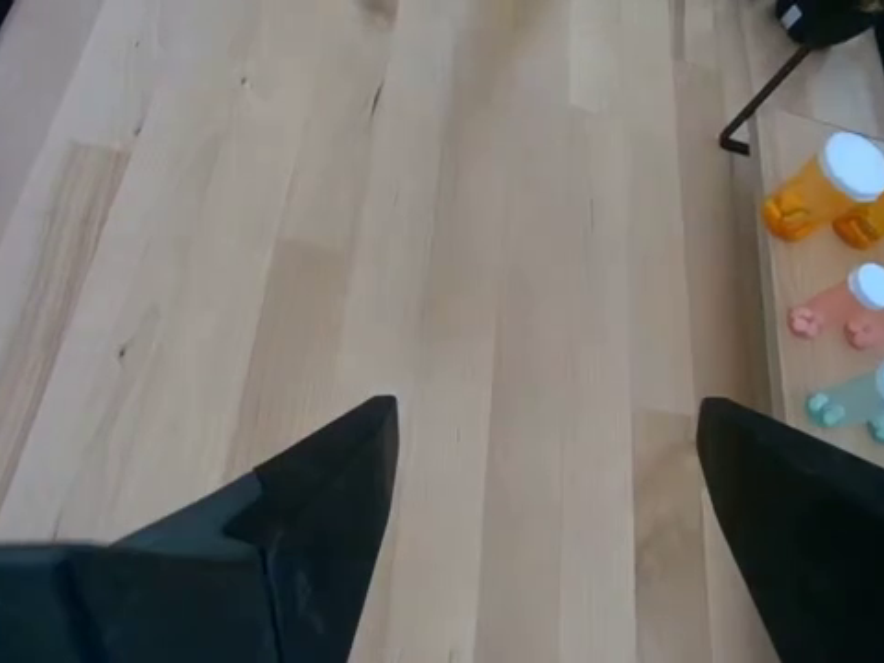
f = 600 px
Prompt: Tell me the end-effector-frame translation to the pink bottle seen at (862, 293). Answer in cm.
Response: 19.9 right, 4.2 down and 22.7 forward

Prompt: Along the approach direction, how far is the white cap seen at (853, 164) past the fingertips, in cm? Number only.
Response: 28.0

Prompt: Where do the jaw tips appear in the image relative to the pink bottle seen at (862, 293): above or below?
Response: below

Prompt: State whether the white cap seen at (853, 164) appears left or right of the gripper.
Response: right

